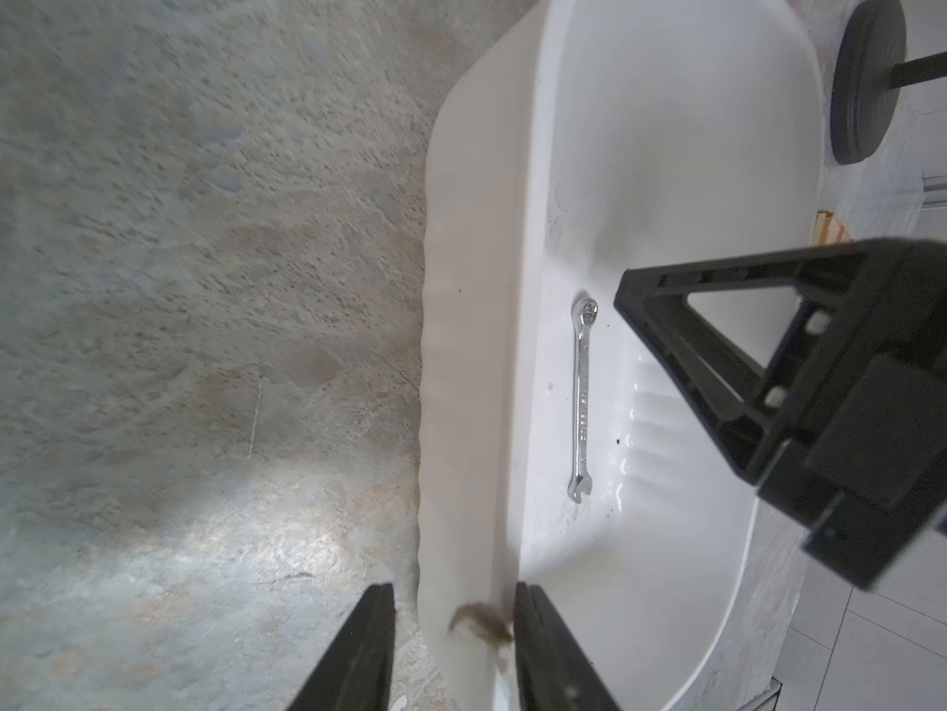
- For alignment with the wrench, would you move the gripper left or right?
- Right
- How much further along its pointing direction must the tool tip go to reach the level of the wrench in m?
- About 0.094 metres
